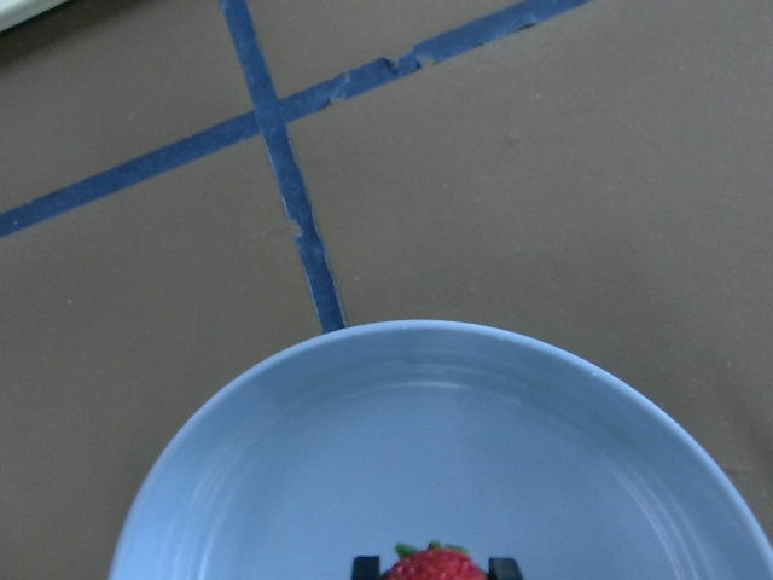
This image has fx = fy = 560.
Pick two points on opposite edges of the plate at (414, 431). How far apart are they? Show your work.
Actual span ≈ 15.7 cm
Edge pixels: (166, 450), (702, 450)
Span in pixels = 702 − 166 = 536 px
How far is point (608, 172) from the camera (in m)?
0.18
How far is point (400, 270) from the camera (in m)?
0.20
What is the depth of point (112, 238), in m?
0.22
